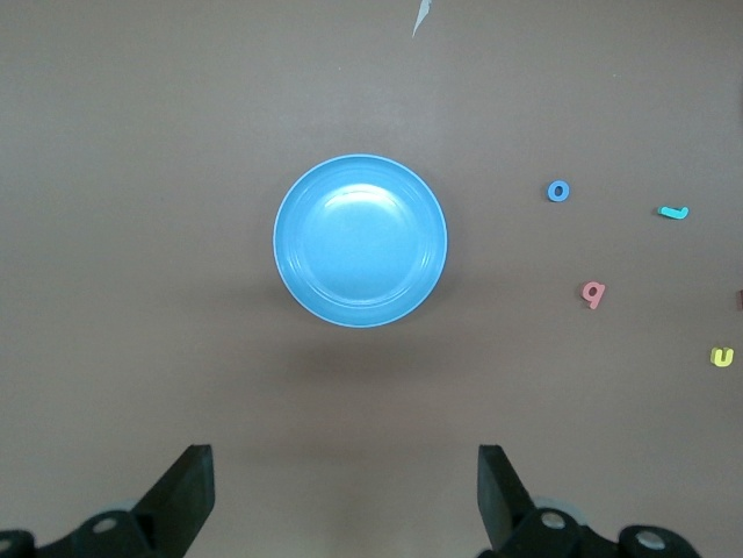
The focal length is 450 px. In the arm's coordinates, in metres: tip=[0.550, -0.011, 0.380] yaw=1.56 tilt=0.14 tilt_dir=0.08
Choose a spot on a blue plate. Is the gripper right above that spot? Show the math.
Blue plate: at (360, 231)
Where the gripper would land: (362, 264)
Error right in the image ~ 0.000 m
Error up in the image ~ 0.037 m
Image right, in the arm's axes = (cos(yaw), sin(yaw)) = (cos(1.56), sin(1.56)) = (0.011, 1.000)
Image up, in the arm's axes = (-sin(yaw), cos(yaw)) = (-1.000, 0.011)
Move = error right * image right + error up * image up = 0.000 * (0.011, 1.000) + 0.037 * (-1.000, 0.011) = (-0.037, 0.000) m
Goal = tip + move = (0.550, -0.011) + (-0.037, 0.000) = (0.513, -0.011) m
Length of the move = sqrt((-0.037)**2 + 0.000**2) = 0.037 m
Lined up (within 0.02 m)? 0.037 >= 0.02, so no
